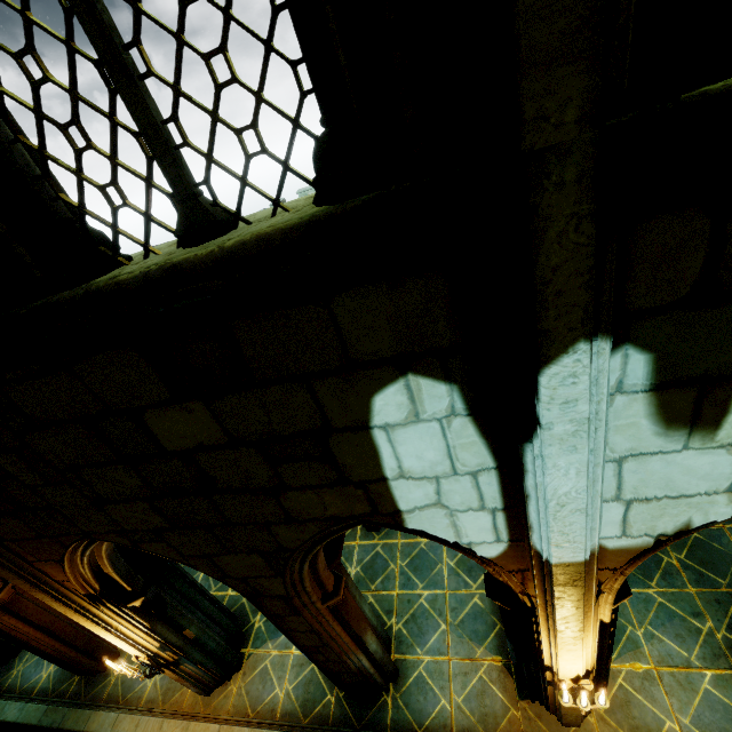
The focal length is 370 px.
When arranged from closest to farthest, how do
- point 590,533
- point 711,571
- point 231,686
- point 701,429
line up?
point 701,429, point 590,533, point 711,571, point 231,686

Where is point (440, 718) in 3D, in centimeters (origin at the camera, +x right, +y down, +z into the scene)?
(110, 520, 539)

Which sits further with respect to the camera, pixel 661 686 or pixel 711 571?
pixel 711 571

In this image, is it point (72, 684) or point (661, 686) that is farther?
point (72, 684)

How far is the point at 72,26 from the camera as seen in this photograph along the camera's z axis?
158cm

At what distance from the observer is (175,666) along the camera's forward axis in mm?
5969

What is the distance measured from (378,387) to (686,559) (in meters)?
7.23

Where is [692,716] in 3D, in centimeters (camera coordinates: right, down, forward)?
(419, 450, 470)

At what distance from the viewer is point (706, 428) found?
2006mm

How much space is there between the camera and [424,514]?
9.19 feet

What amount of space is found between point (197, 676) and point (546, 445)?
298 inches

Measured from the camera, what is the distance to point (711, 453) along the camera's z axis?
210cm

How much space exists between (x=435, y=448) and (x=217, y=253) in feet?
5.55

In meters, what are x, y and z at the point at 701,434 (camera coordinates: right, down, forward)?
(1.86, 0.38, 2.03)

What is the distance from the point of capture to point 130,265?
2.11m

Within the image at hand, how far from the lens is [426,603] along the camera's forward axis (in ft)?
22.0

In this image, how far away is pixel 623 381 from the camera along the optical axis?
6.24 feet

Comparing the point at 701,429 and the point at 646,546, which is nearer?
the point at 701,429

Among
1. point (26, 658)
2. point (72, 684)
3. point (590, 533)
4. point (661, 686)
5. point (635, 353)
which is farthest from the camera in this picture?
point (26, 658)

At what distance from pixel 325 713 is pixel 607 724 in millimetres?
4071

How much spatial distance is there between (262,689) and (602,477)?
7217 millimetres

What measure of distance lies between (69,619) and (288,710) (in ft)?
15.2

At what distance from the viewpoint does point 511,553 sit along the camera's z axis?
296 cm
